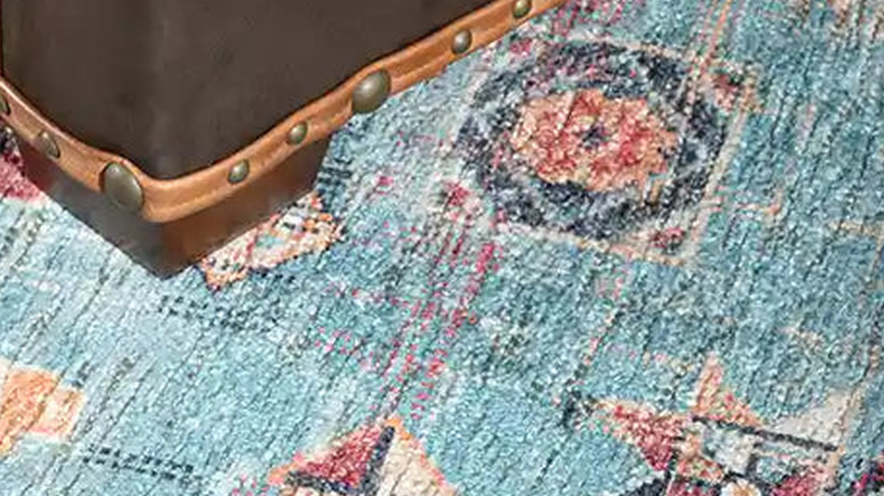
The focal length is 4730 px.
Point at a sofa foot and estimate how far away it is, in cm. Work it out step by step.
Position in the image: (184, 230)
Edge pixels: (31, 182), (307, 190)
Size in pixels = sqrt((307 - 31)^2 + (190 - 182)^2) = 276 px
True size ≈ 10.4 cm
Distance = focal length * true size / size in pixels = 4730 * 10.4 / 276 = 178.2 cm
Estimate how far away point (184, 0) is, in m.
1.67
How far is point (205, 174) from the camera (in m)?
1.73
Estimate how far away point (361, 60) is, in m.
1.76
